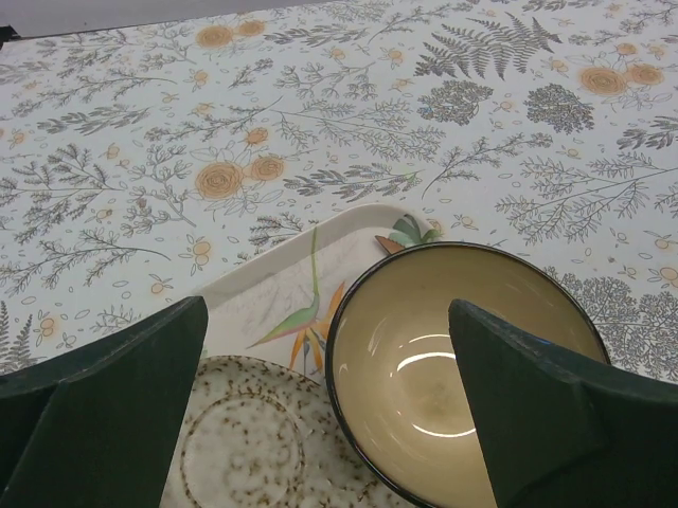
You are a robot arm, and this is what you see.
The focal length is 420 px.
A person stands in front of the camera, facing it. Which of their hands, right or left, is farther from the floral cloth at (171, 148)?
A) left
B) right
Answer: A
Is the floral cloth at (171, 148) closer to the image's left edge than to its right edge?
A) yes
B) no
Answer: A
